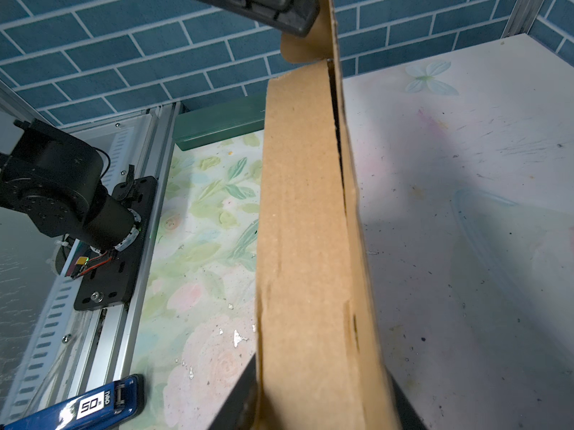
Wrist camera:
> How far from the camera would you say the wall near (249, 70) is? Round it. Use a full sentence.
The z-distance from the camera to the wall near (249, 70) is 0.53 m.
> How far away does the surface at (252, 238) sit from the point where this was shot? Round it. Use a full sentence.
Along the camera's viewing axis, the surface at (252, 238) is 0.34 m out.
> Camera distance of the surface at (136, 58)? Round it. Use a full sentence.
The camera's distance to the surface at (136, 58) comes out to 0.50 m.
> Say the depth of the surface at (568, 177). Round it. Use a full sentence.
The depth of the surface at (568, 177) is 0.27 m.
> Would the surface at (24, 200) be farther from the viewpoint than the surface at (265, 239)? True or false?
True.
> The surface at (41, 202) — depth? Round it. Use a full sentence.
From the look of it, the surface at (41, 202) is 0.28 m from the camera.
> Between the surface at (314, 203) and the wall near (249, 70), what's the distance? Round it. Use a full sentence.
A straight line from the surface at (314, 203) to the wall near (249, 70) would be 0.52 m long.
> Range to the surface at (314, 203)? Round it. Use a full sentence.
Seen from the camera, the surface at (314, 203) lies at a depth of 0.10 m.
